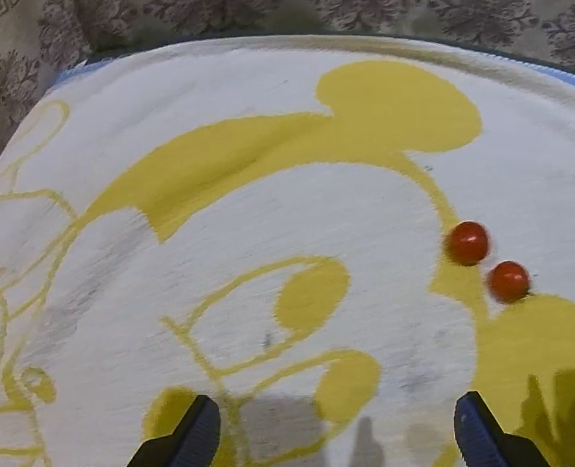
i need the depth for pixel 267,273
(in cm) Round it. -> Approx. 26 cm
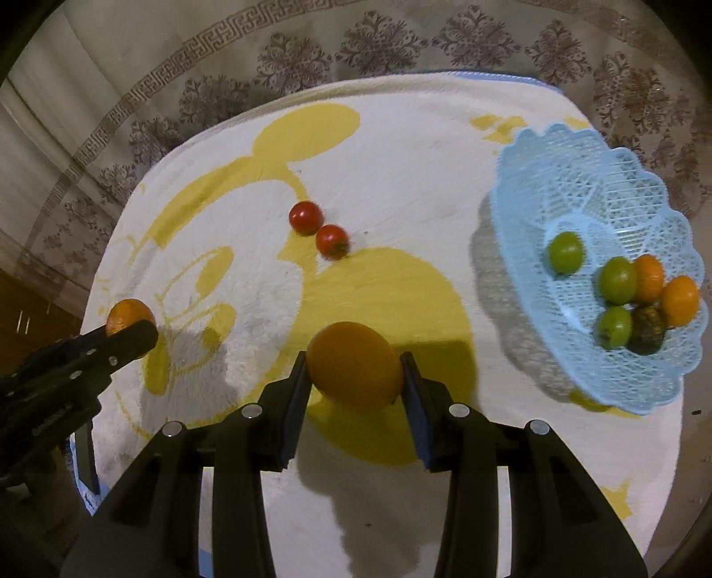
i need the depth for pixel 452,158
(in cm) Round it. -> Approx. 22 cm
